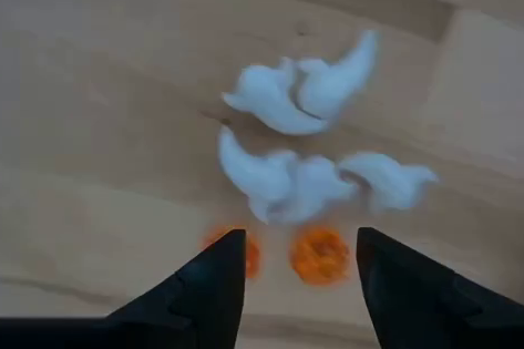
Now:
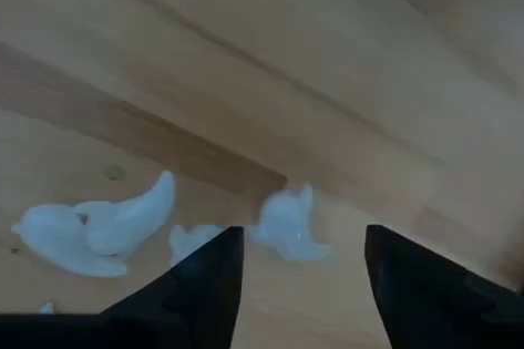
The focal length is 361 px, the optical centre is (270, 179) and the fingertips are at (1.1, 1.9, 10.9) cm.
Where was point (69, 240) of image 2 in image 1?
[279, 101]
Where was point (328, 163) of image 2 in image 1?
out of view
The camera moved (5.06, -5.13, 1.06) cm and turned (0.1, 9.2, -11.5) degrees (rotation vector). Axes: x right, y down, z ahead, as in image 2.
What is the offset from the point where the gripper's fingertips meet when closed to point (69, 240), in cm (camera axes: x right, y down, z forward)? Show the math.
In image 1: (279, 101)
Lens distortion: small
With the camera's turn undone = (279, 101) rotated by (-0.1, -9.2, 11.5) degrees = (237, 99)
Shift in x = 237 - 69 = 168 px
Pixels from centre = 237 - 270 = -33 px
Depth = (focal length * move right - pixels from centre * move ahead) / shift = (361 * 5.06 - (-33) * 1.06) / 168 = (1826.66 - (-34.98)) / 168 = 1861.64 / 168 = 11.1 cm
Right of the camera = (x - centre x) * depth / focal length = (69 - 270) * 11.1 / 361 = -6.2 cm
Down from the camera = (y - centre y) * depth / focal length = (240 - 179) * 11.1 / 361 = 1.9 cm
From the fingertips = (right, down, depth) - fingertips = (-6.2, 1.9, 11.1) - (1.1, 1.9, 10.9) = (-7.3, 0.0, 0.2) cm
Would closing now pinch that exact spot? no
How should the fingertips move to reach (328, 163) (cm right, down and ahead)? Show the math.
In image 1: out of view, so can't triangulate
Depth by eye: about 11.5 cm
Right of the camera = (x - centre x) * depth / focal length = (328 - 270) * 11.5 / 361 = 1.8 cm
Down from the camera = (y - centre y) * depth / focal length = (163 - 179) * 11.5 / 361 = -0.5 cm
From the fingertips = (right, down, depth) - fingertips = (1.8, -0.5, 11.5) - (1.1, 1.9, 10.9) = (0.7, -2.4, 0.6) cm
Would closing now pinch that exact spot? no
